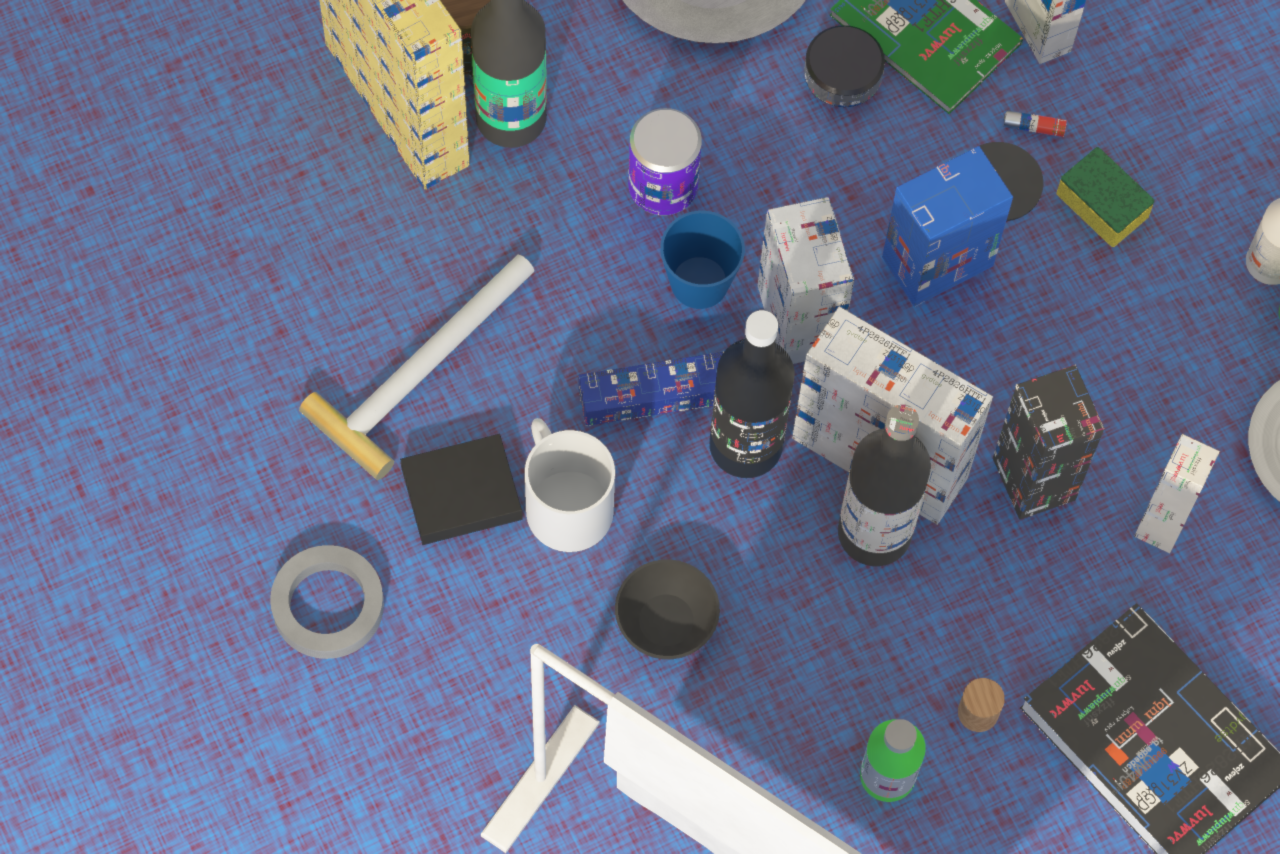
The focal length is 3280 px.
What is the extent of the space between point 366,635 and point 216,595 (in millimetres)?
162

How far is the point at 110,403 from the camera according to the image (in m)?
3.375

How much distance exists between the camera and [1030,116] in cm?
350.2

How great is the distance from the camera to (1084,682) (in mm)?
3250

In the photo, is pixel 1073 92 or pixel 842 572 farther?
pixel 1073 92

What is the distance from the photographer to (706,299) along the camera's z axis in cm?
339.5

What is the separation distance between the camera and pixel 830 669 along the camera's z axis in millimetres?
3283

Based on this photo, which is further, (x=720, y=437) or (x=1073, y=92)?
(x=1073, y=92)

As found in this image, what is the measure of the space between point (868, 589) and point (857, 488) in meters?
0.178

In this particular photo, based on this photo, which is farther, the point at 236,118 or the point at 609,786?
the point at 236,118

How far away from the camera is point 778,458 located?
335.7 centimetres

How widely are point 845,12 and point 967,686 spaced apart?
0.780m

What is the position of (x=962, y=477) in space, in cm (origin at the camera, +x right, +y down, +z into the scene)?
(32.5, 5.1, 331.2)

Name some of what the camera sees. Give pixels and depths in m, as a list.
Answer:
- sponge (1105, 196): 3.443 m

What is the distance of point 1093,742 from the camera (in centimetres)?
322.7

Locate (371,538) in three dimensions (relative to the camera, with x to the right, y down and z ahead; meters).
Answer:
(-0.272, 0.113, 3.325)

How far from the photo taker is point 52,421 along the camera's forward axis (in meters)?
3.367

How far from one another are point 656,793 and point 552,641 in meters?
0.362
